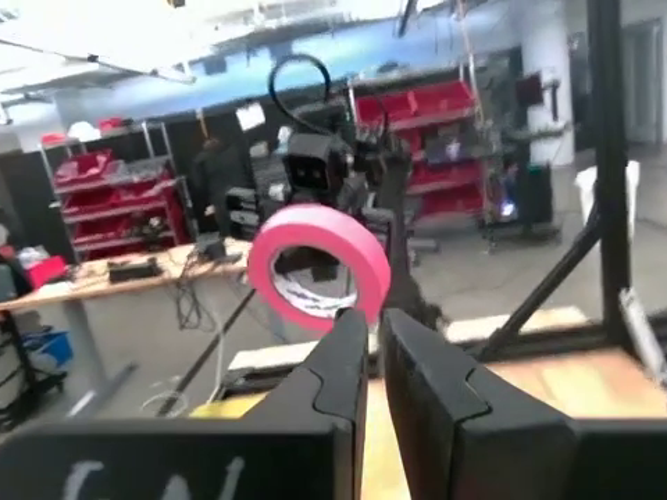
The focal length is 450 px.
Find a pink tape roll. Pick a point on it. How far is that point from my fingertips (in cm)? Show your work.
Where the fingertips would meet: pixel (377, 333), depth ≈ 11.0 cm
Pink tape roll: pixel (314, 227), depth ≈ 33.3 cm
Forward = object depth - fingertip depth = 33.3 - 11.0 = 22.3 cm
Right of the fingertips ≈ -2.6 cm
Down from the fingertips ≈ -3.9 cm
Total distance = sqrt(forward^2 + right^2 + down^2) = sqrt(22.3^2 + (-2.6)^2 + (-3.9)^2) = 22.8 cm
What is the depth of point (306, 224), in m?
0.34
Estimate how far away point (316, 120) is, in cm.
48.3
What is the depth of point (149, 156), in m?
4.29
